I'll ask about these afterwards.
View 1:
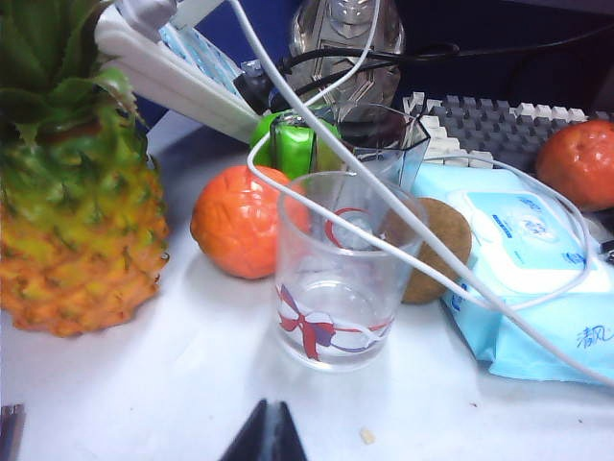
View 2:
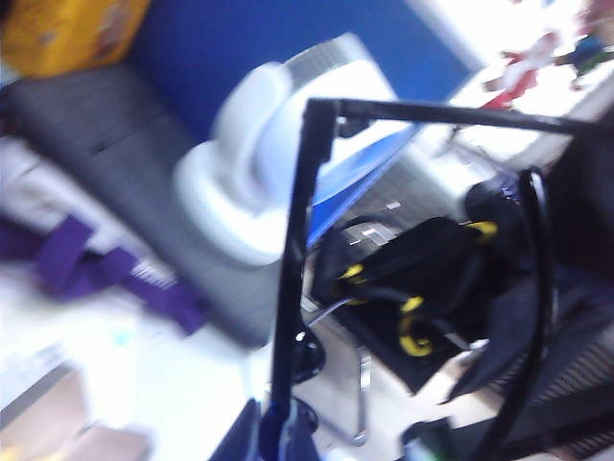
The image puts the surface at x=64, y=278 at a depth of 419 mm.
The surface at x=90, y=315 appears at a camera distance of 447 mm.
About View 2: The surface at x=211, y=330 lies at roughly 554 mm from the camera.
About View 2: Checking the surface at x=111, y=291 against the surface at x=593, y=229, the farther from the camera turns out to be the surface at x=111, y=291.
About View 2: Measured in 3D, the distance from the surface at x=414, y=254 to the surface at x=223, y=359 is 1016 mm.
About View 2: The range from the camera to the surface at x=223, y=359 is 535 mm.
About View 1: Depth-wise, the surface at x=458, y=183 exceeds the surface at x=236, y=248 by 73 mm.
